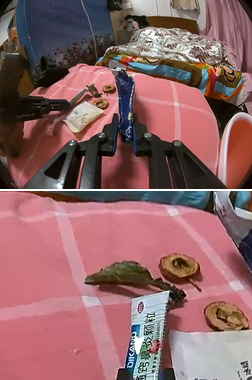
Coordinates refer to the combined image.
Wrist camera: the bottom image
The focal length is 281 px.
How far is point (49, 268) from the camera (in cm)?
17.3
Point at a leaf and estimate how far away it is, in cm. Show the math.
Location: (123, 274)
Edge pixels: (99, 270), (183, 291)
Size in pixels = √((183 − 99)² + (291 − 270)²) = 87 px
Actual size ≈ 5.5 cm
Distance from the camera = focal length × actual size / size in pixels = 281 × 5.5 / 87 = 17.8 cm
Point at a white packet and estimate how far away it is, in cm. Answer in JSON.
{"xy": [232, 377], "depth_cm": 13.2}
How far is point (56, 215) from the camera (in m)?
0.214
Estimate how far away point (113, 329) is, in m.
0.149
